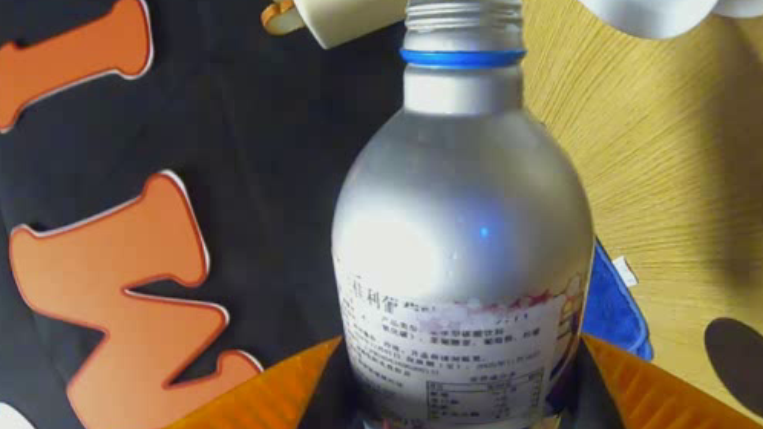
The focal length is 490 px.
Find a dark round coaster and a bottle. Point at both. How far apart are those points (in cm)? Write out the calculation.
Dark round coaster: at (751, 368), depth ≈ 20.3 cm
Bottle: at (465, 210), depth ≈ 8.7 cm
Difference in the image plane ≈ 20.0 cm
Depth difference = 20.3 − 8.7 = 11.6 cm
Distance = √(difference in the image plane² + depth difference²) = √(20.0² + 11.6²) = 23.1 cm
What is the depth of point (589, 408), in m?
0.10
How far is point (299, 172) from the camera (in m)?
0.46
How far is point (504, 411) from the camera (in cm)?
9.4
